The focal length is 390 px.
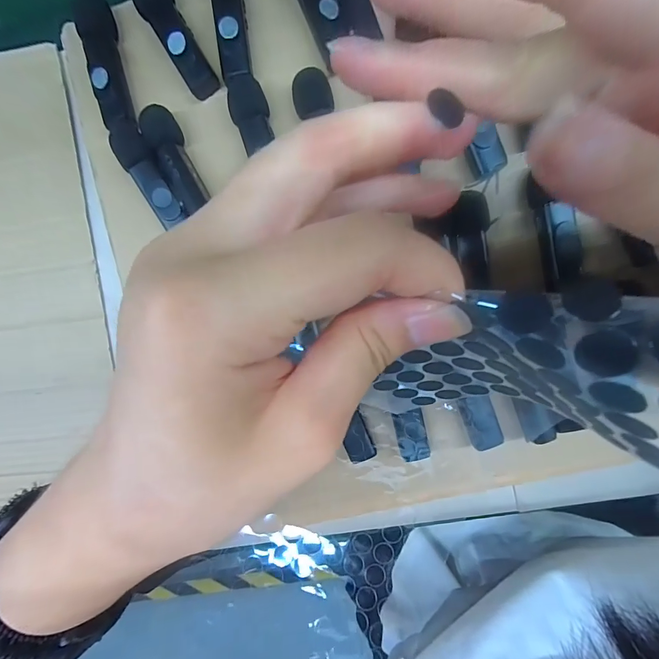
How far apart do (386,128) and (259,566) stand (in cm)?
20.3

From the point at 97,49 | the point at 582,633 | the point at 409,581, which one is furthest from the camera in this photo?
the point at 409,581

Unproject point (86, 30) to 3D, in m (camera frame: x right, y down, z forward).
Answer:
(-0.127, -0.155, 0.217)

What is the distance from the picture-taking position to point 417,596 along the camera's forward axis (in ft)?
1.08

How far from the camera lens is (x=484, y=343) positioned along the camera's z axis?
126mm

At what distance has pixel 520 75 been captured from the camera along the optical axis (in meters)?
0.09

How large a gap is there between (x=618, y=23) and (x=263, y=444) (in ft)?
0.32

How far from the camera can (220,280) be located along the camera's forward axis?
0.220ft

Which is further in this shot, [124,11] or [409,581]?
[409,581]

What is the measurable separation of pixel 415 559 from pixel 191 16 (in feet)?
1.39

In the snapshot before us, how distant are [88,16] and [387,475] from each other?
0.928ft

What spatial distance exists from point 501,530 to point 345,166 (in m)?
0.36

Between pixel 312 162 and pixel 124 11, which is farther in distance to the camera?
pixel 124 11

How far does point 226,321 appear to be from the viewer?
6.5 centimetres

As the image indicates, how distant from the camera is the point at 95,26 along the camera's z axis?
0.714 feet

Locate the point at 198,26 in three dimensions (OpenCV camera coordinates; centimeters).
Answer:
(-6.9, -15.9, 21.9)

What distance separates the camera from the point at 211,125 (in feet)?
0.73

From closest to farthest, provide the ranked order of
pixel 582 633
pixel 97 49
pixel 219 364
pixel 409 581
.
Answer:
pixel 219 364
pixel 582 633
pixel 97 49
pixel 409 581

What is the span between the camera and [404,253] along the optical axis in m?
0.08

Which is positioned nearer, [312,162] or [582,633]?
[312,162]

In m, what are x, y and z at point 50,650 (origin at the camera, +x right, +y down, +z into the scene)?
(-0.079, 0.091, 0.105)

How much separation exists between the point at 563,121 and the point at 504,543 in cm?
34.6

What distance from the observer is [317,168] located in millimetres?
84
